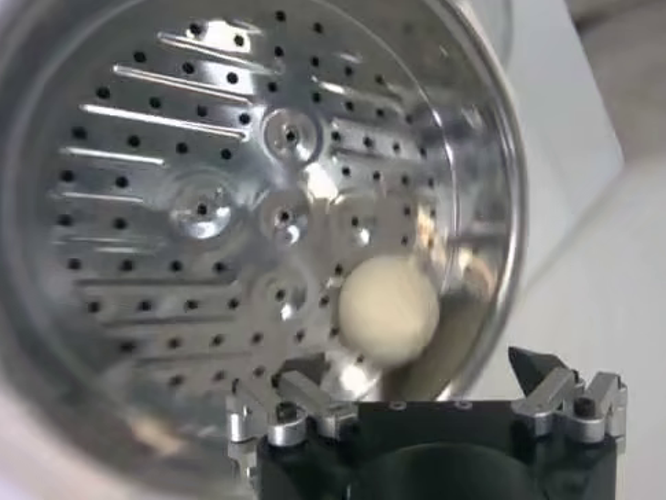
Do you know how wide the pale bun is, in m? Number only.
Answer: 0.068
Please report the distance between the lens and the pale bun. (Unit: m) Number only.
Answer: 0.300
